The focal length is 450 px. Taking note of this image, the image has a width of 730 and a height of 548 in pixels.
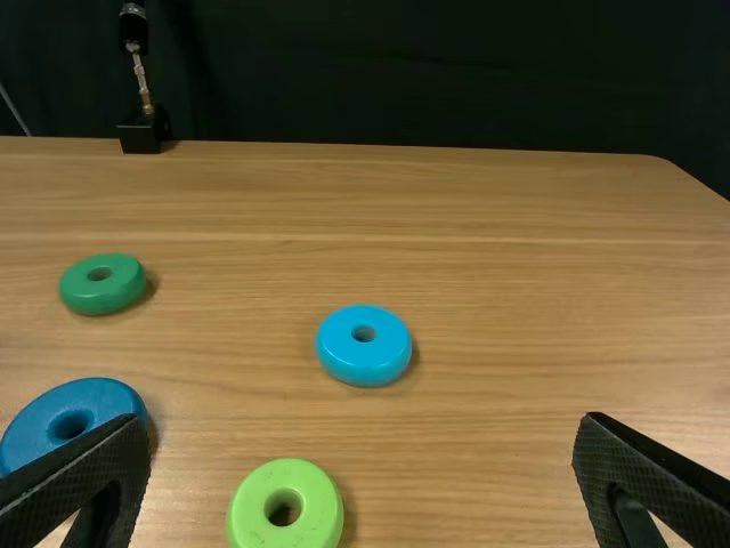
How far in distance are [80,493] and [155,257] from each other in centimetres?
33.4

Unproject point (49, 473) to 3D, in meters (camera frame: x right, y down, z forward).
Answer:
(-0.048, 0.031, 0.068)

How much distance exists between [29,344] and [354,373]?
221 millimetres

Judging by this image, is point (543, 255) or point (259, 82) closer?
point (543, 255)

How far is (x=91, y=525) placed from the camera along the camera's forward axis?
81mm

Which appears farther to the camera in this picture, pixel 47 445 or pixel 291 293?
pixel 291 293

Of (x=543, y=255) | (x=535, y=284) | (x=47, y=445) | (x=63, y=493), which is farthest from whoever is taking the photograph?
(x=543, y=255)

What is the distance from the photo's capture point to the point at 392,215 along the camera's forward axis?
17.96 inches

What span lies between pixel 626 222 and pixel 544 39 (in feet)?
0.944

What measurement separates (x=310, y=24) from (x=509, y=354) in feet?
1.676

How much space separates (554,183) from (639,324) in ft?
0.828

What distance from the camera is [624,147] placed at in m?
0.670

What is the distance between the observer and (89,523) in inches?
3.20

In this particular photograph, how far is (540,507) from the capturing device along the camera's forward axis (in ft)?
0.737

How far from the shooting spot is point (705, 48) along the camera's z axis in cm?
59.0

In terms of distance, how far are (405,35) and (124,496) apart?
25.02 inches

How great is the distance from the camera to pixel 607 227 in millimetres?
462

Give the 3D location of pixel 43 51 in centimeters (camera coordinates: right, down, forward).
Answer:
(-41.8, -29.8, 58.2)

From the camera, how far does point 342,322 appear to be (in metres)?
0.297

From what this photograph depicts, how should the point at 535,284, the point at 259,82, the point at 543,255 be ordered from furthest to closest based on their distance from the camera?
1. the point at 259,82
2. the point at 543,255
3. the point at 535,284

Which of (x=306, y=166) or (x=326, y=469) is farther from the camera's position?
(x=306, y=166)

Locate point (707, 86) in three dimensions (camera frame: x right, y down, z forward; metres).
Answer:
(0.493, -0.268, 0.617)

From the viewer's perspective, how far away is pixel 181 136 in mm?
681
